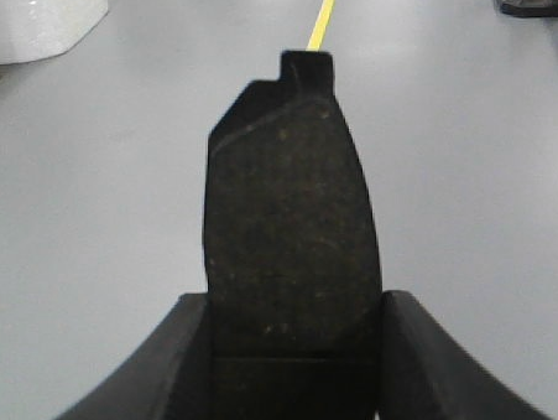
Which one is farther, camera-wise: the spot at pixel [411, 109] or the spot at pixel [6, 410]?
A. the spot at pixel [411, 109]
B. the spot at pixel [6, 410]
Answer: A.
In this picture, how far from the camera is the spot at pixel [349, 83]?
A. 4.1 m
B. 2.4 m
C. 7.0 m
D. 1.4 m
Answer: B.
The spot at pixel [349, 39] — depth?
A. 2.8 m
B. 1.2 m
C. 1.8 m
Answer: A.
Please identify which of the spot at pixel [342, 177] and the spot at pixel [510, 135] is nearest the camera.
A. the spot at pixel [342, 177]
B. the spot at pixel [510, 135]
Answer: A.
